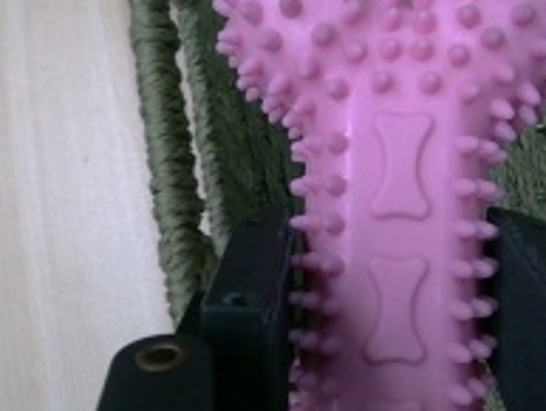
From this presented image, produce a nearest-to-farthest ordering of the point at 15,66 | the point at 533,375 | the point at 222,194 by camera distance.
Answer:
the point at 533,375 → the point at 222,194 → the point at 15,66

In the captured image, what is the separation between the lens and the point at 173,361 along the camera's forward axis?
67 mm

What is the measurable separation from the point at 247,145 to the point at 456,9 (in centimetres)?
17.5

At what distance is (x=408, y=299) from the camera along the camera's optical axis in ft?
0.252

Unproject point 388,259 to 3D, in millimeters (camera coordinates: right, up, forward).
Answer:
(15, -7, 78)

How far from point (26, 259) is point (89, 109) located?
0.229 ft

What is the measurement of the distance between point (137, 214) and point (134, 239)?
0.036ft

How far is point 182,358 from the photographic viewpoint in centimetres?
6.7

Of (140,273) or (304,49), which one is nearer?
(304,49)

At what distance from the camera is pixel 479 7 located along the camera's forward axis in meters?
0.080

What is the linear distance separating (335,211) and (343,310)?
0.013 meters

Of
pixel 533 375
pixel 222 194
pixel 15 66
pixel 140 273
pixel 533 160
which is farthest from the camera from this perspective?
pixel 15 66

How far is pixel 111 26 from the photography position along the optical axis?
0.283 metres

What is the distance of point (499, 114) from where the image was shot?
0.080 meters

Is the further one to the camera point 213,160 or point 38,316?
point 38,316

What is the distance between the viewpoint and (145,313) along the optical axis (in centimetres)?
25.8

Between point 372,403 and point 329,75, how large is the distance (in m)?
0.043

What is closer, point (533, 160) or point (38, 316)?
point (533, 160)

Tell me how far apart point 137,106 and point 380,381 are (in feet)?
0.724

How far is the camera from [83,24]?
0.286 meters

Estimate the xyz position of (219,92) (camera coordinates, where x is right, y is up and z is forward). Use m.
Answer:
(-0.018, 0.038, 0.210)

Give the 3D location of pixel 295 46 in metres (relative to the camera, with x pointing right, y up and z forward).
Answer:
(0.003, 0.021, 0.083)

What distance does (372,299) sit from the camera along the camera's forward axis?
0.255 feet
